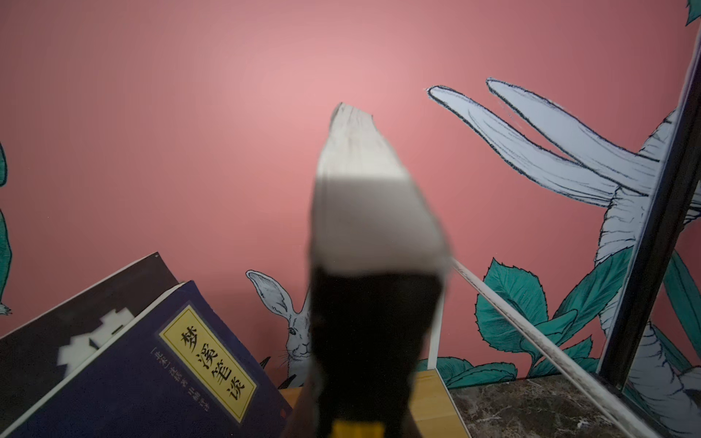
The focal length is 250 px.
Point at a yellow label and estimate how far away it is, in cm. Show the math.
Location: (188, 336)
Opposite edges: (173, 319), (248, 403)
Apparent span = √((248 − 173)² + (403 − 319)²) = 113 px
Actual span ≈ 9.0 cm
Distance = focal length × actual span ÷ apparent span = 250 × 9.0 ÷ 113 = 19.9 cm
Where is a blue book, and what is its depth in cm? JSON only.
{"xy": [173, 379], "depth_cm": 16.3}
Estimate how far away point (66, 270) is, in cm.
39.8
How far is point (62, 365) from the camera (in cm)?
12.9
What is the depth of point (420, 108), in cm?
39.4
